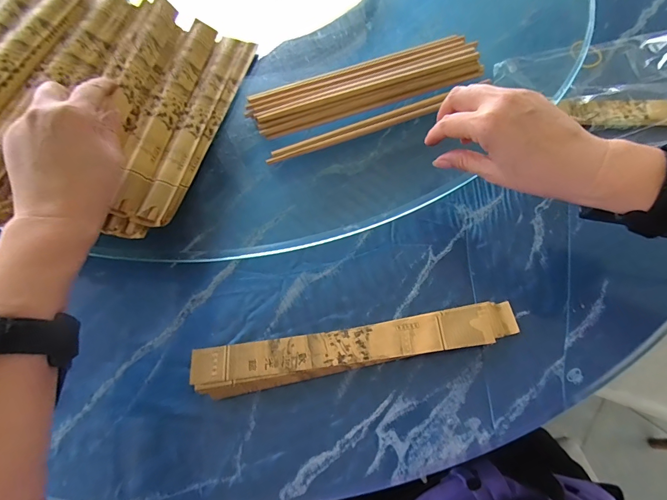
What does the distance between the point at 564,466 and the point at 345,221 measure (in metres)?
0.44

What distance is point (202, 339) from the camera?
369 mm

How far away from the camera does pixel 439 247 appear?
0.37m

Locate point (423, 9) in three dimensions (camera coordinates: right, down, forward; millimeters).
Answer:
(123, -323, 491)

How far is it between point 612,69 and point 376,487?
21.59 inches

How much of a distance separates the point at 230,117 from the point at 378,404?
0.34 metres

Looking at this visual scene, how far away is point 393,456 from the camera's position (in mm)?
304

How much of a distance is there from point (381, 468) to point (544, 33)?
54.4cm

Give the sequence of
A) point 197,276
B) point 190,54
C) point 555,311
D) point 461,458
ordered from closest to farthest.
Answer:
point 461,458 < point 555,311 < point 197,276 < point 190,54

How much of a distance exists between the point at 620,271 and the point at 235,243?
16.56 inches

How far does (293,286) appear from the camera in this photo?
378 mm

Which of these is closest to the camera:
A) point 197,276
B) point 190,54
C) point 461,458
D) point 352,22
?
point 461,458

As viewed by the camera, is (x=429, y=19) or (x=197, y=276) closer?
(x=197, y=276)

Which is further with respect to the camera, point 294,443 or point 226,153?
point 226,153

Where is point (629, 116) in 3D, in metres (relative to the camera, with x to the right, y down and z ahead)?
(0.345, -0.155, 0.398)

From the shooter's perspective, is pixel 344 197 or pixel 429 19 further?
pixel 429 19

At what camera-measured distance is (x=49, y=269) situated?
27.0 cm

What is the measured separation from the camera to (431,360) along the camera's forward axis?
330mm

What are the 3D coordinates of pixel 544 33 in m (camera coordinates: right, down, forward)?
(0.278, -0.285, 0.463)

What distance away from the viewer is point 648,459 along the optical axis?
33.23 inches

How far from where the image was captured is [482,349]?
0.33m

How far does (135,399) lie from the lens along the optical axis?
35.2cm

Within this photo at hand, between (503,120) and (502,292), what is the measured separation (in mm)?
166
